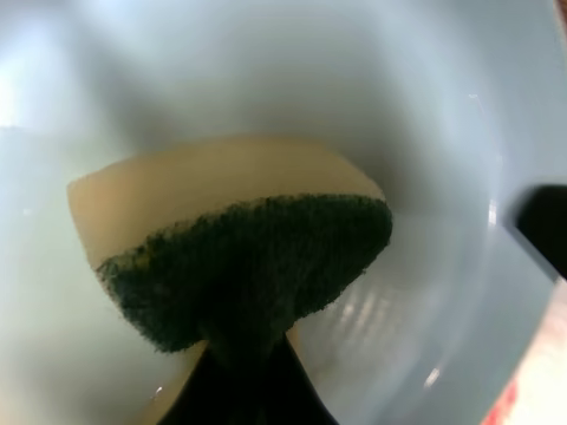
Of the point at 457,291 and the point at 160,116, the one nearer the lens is the point at 160,116.
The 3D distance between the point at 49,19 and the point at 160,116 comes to 0.028 metres.
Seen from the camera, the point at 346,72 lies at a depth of 0.096 metres.
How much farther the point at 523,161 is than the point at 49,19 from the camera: 0.040 metres.
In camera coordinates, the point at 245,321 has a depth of 0.079 metres.
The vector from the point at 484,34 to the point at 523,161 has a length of 0.037 metres.
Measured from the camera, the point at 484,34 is 0.097 metres away.
